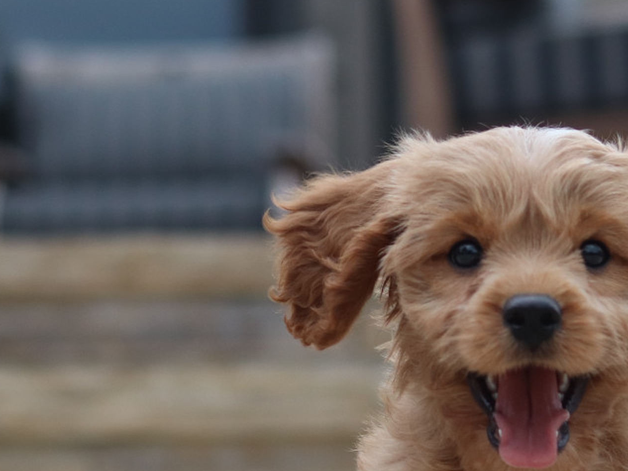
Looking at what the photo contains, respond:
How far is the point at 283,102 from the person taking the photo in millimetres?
8561

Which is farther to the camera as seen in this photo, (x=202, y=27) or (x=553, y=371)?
(x=202, y=27)

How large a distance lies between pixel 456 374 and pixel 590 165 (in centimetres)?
26

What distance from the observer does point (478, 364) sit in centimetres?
229

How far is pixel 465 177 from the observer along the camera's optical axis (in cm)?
239

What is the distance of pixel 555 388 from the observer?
2.38m

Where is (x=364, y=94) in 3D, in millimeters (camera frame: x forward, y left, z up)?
(10159, -227, 633)

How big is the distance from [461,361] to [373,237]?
276mm

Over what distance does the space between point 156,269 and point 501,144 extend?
3.93m

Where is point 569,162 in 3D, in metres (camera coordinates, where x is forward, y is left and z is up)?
(2.39, -0.27, 0.08)

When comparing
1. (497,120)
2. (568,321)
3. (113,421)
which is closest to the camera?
(568,321)

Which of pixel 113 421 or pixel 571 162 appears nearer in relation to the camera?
pixel 571 162

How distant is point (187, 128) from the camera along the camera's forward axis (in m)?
8.53

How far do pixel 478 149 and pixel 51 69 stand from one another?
6317mm

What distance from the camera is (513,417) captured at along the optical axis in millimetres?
2365

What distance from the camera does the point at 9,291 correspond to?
6214mm

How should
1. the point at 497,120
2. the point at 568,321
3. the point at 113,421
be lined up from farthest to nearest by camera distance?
the point at 497,120 → the point at 113,421 → the point at 568,321

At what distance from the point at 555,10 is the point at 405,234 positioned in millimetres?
6427

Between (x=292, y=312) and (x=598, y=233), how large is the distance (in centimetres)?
45

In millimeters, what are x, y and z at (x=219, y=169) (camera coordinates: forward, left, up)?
(8545, 362, 251)

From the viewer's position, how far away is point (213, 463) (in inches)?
229

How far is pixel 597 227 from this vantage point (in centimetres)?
239

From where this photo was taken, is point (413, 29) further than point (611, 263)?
Yes
